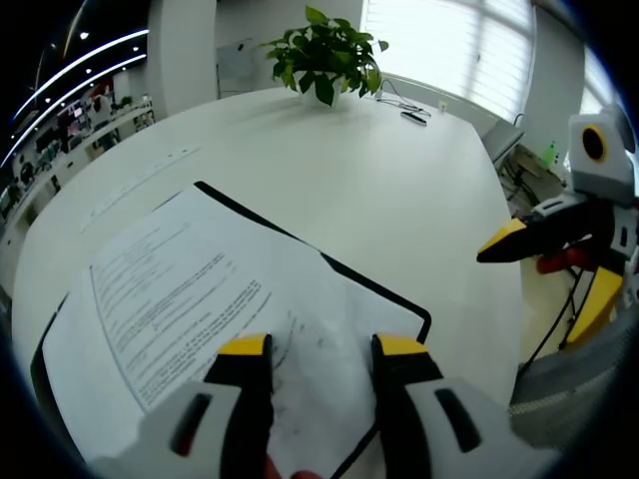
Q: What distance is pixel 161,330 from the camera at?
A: Close to 111 mm.
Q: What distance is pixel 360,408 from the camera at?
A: Close to 90 mm.
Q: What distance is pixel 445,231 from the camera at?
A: Close to 222 mm.
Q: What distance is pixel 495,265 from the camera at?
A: Close to 189 mm.
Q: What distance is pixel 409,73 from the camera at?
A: Close to 1457 mm.
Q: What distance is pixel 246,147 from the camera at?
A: Close to 337 mm.
